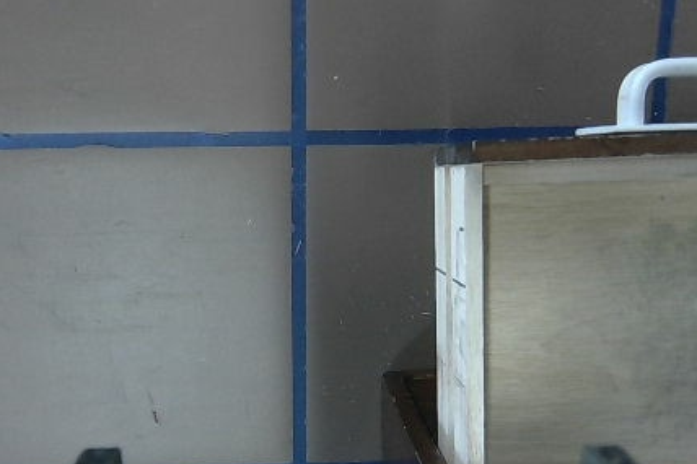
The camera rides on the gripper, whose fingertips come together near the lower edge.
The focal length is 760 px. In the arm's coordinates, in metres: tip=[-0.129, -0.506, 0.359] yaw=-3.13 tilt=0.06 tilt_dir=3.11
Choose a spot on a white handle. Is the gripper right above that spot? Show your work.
White handle: at (632, 93)
Going straight down, the gripper lands at: (294, 217)
Error right in the picture ≈ 0.152 m
Error up in the picture ≈ 0.076 m
Picture right, in the arm's axes = (cos(yaw), sin(yaw)) = (cos(-3.13), sin(-3.13)) = (-1.000, -0.012)
Picture up, in the arm's axes = (-sin(yaw), cos(yaw)) = (0.012, -1.000)
Move = error right · picture right + error up · picture up = 0.152 · (-1.000, -0.012) + 0.076 · (0.012, -1.000) = (-0.151, -0.078) m
Target = tip + move = (-0.129, -0.506) + (-0.151, -0.078) = (-0.280, -0.584) m
Distance to move = √((-0.151)² + (-0.078)²) = 0.170 m
Lined up (within 0.02 m)? 0.170 ≥ 0.02, so no
